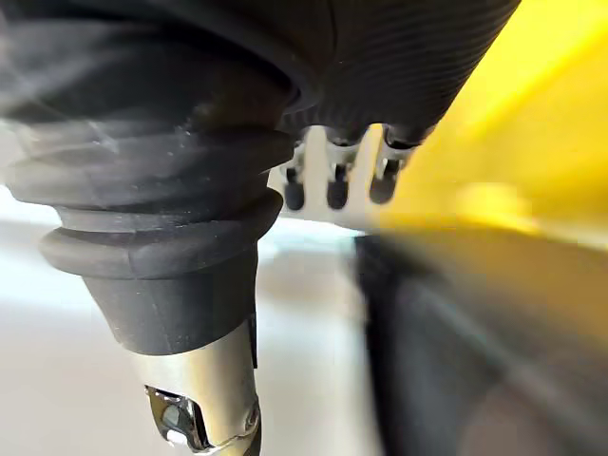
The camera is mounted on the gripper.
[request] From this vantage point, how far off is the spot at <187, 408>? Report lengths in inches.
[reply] Around 3.6 in.
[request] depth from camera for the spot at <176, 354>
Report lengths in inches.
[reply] Around 3.2 in.
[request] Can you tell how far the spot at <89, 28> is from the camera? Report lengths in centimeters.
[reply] Around 3.7 cm.
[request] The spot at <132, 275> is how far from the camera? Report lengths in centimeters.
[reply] Around 6.0 cm.
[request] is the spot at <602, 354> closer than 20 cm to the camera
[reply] Yes.
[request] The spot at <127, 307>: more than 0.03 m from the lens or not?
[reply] Yes.
